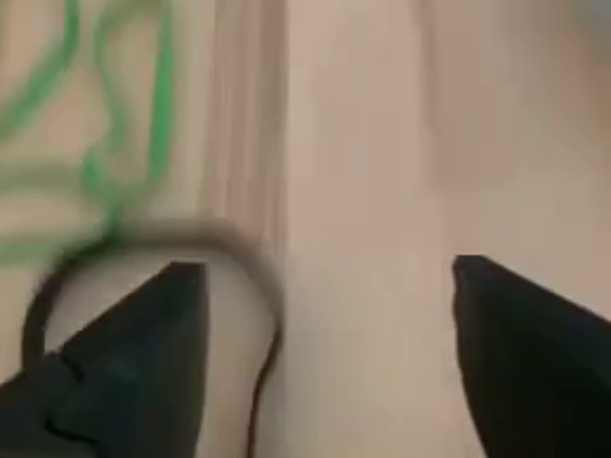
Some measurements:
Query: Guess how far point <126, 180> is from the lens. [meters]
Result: 0.220
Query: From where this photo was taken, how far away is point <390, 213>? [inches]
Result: 8.7
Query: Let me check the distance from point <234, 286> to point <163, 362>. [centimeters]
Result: 13.7
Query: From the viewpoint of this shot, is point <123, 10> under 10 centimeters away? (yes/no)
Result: No
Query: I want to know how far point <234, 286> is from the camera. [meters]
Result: 0.214
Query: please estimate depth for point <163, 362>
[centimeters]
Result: 7.8
